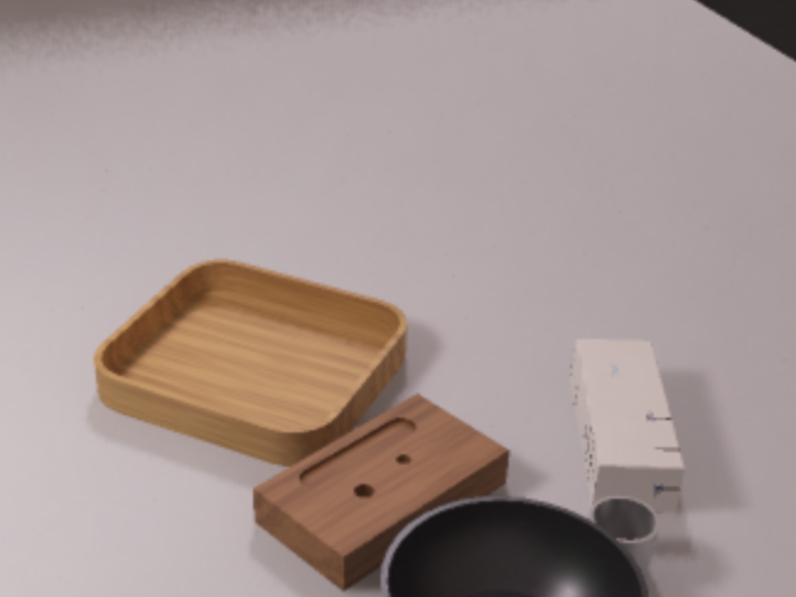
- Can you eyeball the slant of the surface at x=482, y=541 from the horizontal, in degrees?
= 57
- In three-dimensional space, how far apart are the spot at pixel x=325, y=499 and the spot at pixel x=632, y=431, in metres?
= 0.17
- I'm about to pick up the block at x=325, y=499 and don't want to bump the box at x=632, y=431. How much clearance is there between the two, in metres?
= 0.04
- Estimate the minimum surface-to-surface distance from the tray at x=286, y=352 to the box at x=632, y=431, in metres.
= 0.10
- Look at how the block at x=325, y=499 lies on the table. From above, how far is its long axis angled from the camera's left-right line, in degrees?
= 45
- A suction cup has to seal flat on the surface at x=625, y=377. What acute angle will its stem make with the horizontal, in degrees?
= 90
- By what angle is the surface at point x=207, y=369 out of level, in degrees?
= 0
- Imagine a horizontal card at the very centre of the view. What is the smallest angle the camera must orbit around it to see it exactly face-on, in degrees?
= 57
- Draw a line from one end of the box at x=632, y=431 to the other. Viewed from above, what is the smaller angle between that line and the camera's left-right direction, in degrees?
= 90
